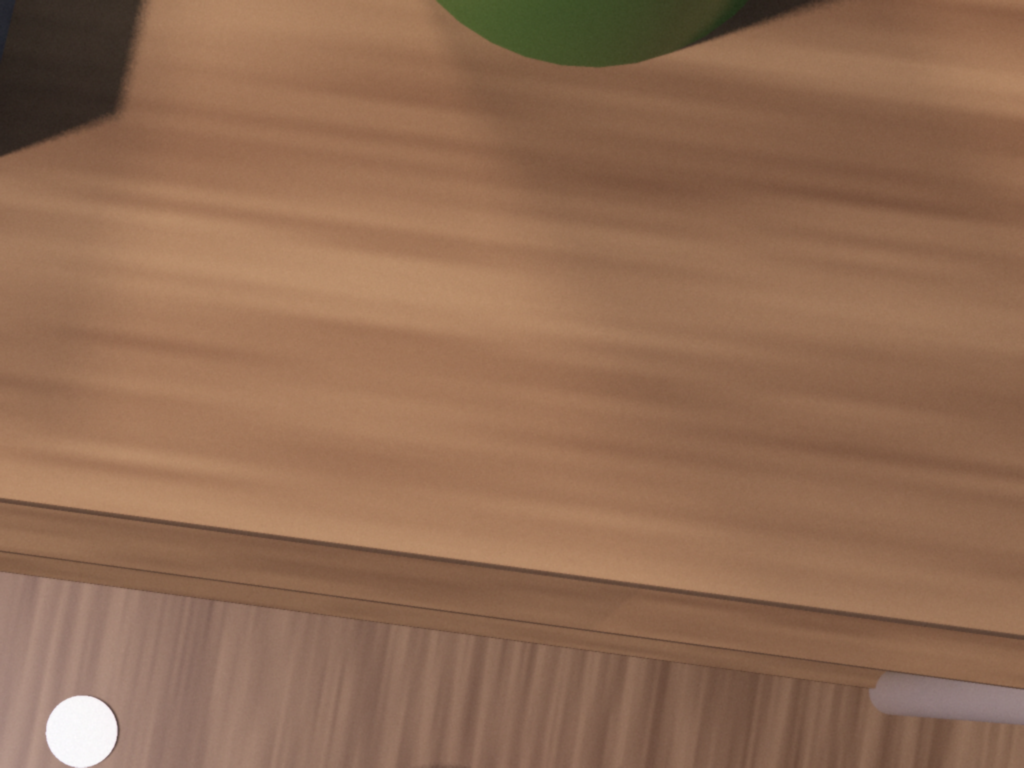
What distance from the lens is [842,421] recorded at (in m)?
0.34

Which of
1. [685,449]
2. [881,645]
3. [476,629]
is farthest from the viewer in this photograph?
[476,629]

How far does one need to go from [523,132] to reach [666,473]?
0.05 meters

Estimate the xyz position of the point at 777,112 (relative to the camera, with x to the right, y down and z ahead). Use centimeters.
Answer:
(3.7, -3.8, 34.8)

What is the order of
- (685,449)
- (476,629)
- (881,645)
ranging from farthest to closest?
(476,629) > (881,645) > (685,449)

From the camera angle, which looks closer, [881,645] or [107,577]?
[881,645]

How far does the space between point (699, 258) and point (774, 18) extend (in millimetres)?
36

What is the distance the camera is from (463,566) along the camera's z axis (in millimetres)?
613

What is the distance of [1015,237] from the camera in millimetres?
346

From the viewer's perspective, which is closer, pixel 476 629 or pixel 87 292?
pixel 87 292

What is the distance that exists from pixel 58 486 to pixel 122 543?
27.4 cm

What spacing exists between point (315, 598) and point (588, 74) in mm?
553

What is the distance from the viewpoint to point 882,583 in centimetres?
34.1

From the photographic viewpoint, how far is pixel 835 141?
348 mm

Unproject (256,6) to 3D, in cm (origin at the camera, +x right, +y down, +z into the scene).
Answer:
(-3.6, -5.3, 35.0)

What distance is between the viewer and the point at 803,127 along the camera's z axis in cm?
34.8

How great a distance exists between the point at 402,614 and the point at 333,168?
1.794ft

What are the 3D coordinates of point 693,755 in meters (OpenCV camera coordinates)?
(0.065, 0.133, 0.892)

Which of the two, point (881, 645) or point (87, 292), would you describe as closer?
point (87, 292)

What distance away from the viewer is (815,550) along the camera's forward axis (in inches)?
13.43

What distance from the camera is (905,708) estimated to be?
82.6 cm

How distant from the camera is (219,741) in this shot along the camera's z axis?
892 mm
